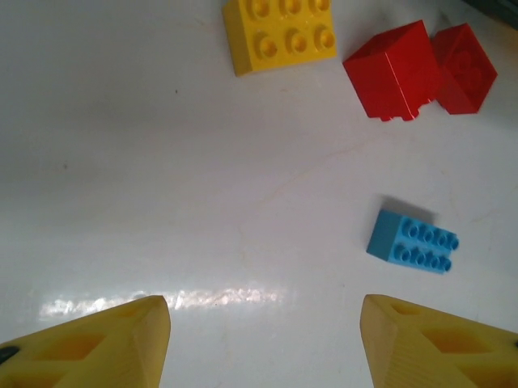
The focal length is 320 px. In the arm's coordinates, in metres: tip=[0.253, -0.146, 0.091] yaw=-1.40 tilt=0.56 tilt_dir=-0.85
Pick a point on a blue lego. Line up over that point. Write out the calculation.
Blue lego: at (407, 242)
Spot straight below the gripper: (192, 241)
Gap right in the image ~ 0.135 m
Gap up in the image ~ -0.016 m
Image right, in the arm's axes = (cos(yaw), sin(yaw)) = (cos(-1.40), sin(-1.40)) = (0.170, -0.985)
Image up, in the arm's axes = (-sin(yaw), cos(yaw)) = (0.985, 0.170)
Move = gap right * image right + gap up * image up = 0.135 * (0.170, -0.985) + (-0.016) * (0.985, 0.170) = (0.007, -0.136) m
New position = tip + move = (0.253, -0.146) + (0.007, -0.136) = (0.260, -0.282) m
Distance to move = sqrt(0.007**2 + (-0.136)**2) = 0.136 m
Lined up already (within 0.02 m)? 0.136 >= 0.02, so no
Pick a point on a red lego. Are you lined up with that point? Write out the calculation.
Red lego: at (394, 73)
Spot straight below the gripper: (192, 241)
Gap right in the image ~ 0.098 m
Gap up in the image ~ 0.084 m
Image right, in the arm's axes = (cos(yaw), sin(yaw)) = (cos(-1.40), sin(-1.40)) = (0.170, -0.985)
Image up, in the arm's axes = (-sin(yaw), cos(yaw)) = (0.985, 0.170)
Move = gap right * image right + gap up * image up = 0.098 * (0.170, -0.985) + 0.084 * (0.985, 0.170) = (0.099, -0.082) m
New position = tip + move = (0.253, -0.146) + (0.099, -0.082) = (0.352, -0.228) m
Distance to move = sqrt(0.099**2 + (-0.082)**2) = 0.129 m
Lined up (within 0.02 m)? 0.129 >= 0.02, so no
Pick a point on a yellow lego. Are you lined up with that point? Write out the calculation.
Yellow lego: at (272, 34)
Spot straight below the gripper: (192, 241)
Gap right in the image ~ 0.034 m
Gap up in the image ~ 0.097 m
Image right, in the arm's axes = (cos(yaw), sin(yaw)) = (cos(-1.40), sin(-1.40)) = (0.170, -0.985)
Image up, in the arm's axes = (-sin(yaw), cos(yaw)) = (0.985, 0.170)
Move = gap right * image right + gap up * image up = 0.034 * (0.170, -0.985) + 0.097 * (0.985, 0.170) = (0.101, -0.017) m
New position = tip + move = (0.253, -0.146) + (0.101, -0.017) = (0.354, -0.163) m
Distance to move = sqrt(0.101**2 + (-0.017)**2) = 0.102 m
Lined up (within 0.02 m)? 0.102 >= 0.02, so no
